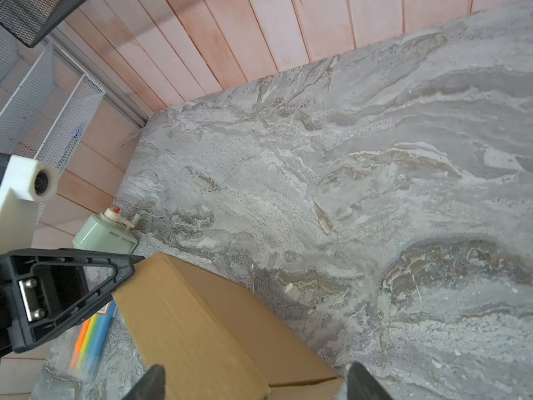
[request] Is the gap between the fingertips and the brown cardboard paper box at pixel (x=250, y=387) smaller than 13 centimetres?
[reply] yes
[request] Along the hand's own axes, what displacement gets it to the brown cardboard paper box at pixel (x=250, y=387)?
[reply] left 0.1 centimetres, down 5.3 centimetres and forward 3.2 centimetres
